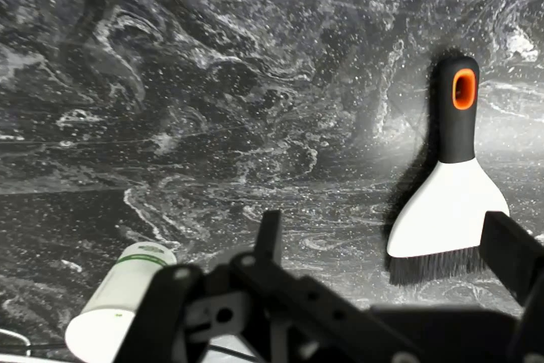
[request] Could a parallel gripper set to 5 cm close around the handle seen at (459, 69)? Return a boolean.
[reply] True
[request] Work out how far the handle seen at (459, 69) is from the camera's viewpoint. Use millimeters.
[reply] Roughly 335 mm.
